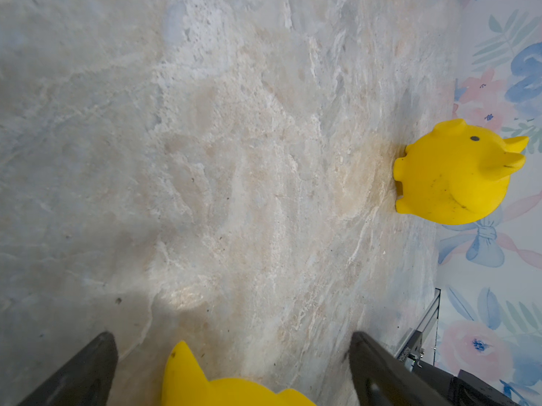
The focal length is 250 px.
whats closer to the camera pixel column 351, row 145 or pixel column 246, row 274
Answer:
Pixel column 246, row 274
Give me the depth of pixel column 205, row 142.
Answer:
Approx. 12 centimeters
What distance is pixel column 507, row 164 from the camera at?
Answer:
Approx. 28 centimeters
